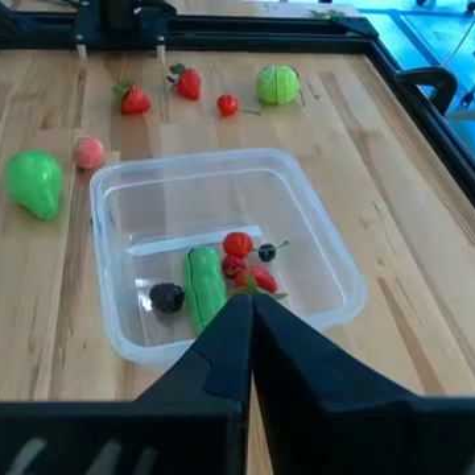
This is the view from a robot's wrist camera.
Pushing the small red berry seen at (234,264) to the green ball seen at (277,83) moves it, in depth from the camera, farther
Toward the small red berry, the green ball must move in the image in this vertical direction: down.
